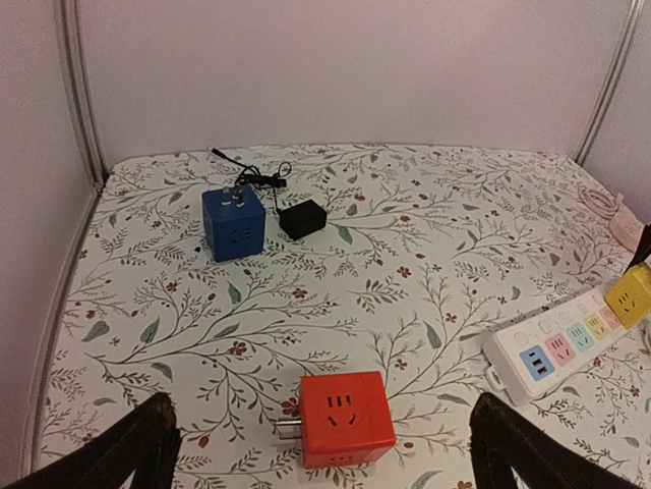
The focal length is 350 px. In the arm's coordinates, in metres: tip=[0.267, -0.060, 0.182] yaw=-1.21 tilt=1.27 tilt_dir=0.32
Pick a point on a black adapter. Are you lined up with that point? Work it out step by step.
Black adapter: pixel (301, 219)
Where the gripper would land, going straight down: below the picture
Offset right in the picture: about -0.009 m
Offset up in the picture: about 0.292 m
Picture right, in the arm's axes = (cos(yaw), sin(yaw)) = (cos(-1.21), sin(-1.21)) = (0.353, -0.936)
Picture up, in the arm's axes = (-sin(yaw), cos(yaw)) = (0.936, 0.353)
Move = offset right * picture right + offset up * picture up = -0.009 * (0.353, -0.936) + 0.292 * (0.936, 0.353) = (0.270, 0.111) m
Goal = tip + move = (0.267, -0.060) + (0.270, 0.111) = (0.537, 0.051) m
Length of the move = sqrt(0.270^2 + 0.111^2) = 0.292 m
Lined up (within 0.02 m)? 0.292 >= 0.02, so no
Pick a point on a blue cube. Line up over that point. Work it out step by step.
Blue cube: pixel (234, 221)
Where the gripper would land, going straight down: below the picture
Offset right in the picture: about -0.078 m
Offset up in the picture: about 0.241 m
Picture right, in the arm's axes = (cos(yaw), sin(yaw)) = (cos(-1.21), sin(-1.21)) = (0.353, -0.936)
Picture up, in the arm's axes = (-sin(yaw), cos(yaw)) = (0.936, 0.353)
Move = offset right * picture right + offset up * picture up = -0.078 * (0.353, -0.936) + 0.241 * (0.936, 0.353) = (0.198, 0.158) m
Goal = tip + move = (0.267, -0.060) + (0.198, 0.158) = (0.465, 0.098) m
Length of the move = sqrt(0.198^2 + 0.158^2) = 0.253 m
Lined up already (within 0.02 m)? 0.253 >= 0.02, so no
